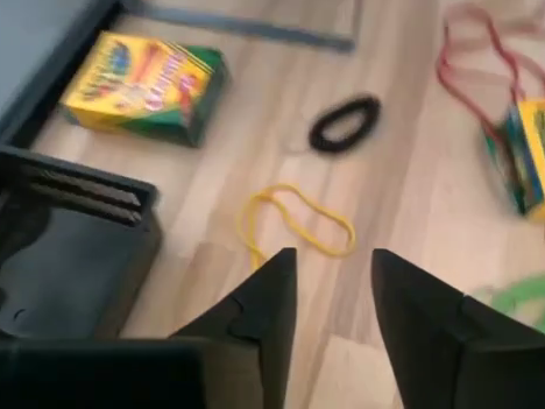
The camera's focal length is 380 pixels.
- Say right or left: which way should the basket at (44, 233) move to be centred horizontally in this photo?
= right
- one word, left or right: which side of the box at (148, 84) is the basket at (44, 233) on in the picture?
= left
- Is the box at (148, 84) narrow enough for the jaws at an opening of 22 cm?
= yes
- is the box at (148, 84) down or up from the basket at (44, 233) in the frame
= up
